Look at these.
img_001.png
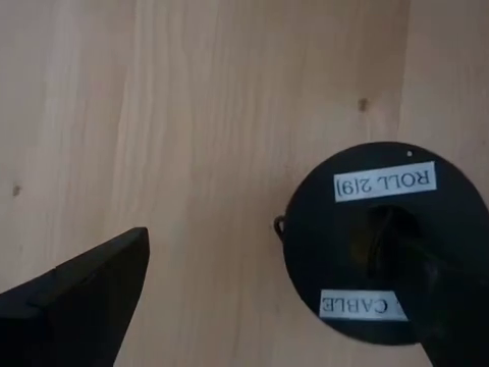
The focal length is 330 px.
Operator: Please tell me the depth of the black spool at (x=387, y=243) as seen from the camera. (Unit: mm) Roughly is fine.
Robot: 105 mm
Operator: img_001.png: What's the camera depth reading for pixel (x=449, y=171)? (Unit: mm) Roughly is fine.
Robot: 108 mm
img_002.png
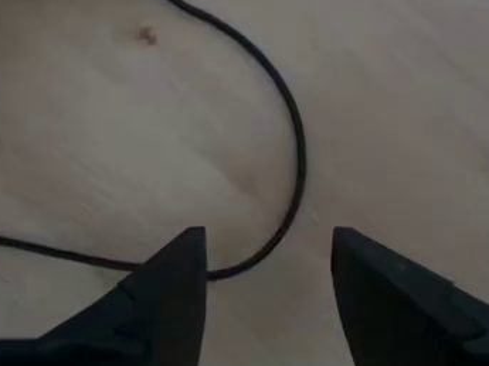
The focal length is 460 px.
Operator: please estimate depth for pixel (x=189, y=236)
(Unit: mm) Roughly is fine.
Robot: 96 mm
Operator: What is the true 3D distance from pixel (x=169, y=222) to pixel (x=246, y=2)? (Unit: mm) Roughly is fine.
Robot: 64 mm
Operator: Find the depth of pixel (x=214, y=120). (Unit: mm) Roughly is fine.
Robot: 125 mm
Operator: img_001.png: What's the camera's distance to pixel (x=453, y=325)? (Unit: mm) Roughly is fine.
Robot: 78 mm
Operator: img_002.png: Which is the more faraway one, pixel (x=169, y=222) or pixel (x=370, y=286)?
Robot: pixel (x=169, y=222)
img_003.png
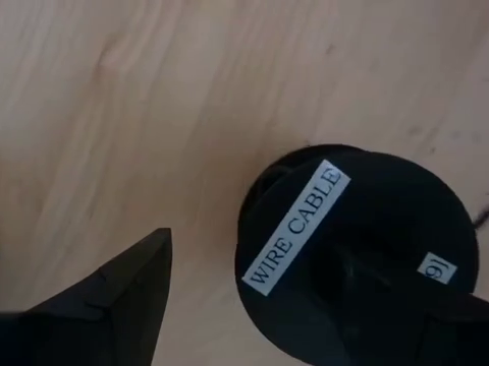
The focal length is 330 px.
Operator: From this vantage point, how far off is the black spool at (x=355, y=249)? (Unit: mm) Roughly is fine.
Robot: 90 mm
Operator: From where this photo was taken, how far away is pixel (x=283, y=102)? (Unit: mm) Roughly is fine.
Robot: 128 mm
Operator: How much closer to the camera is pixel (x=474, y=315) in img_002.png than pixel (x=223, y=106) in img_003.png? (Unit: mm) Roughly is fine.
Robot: 60 mm
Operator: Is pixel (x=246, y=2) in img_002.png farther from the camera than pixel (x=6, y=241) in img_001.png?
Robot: no
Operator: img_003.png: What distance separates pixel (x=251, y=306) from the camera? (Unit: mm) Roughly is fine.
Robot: 96 mm
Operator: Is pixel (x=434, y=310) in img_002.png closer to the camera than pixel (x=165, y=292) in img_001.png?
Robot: yes
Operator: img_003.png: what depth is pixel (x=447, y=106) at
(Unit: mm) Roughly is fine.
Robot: 133 mm
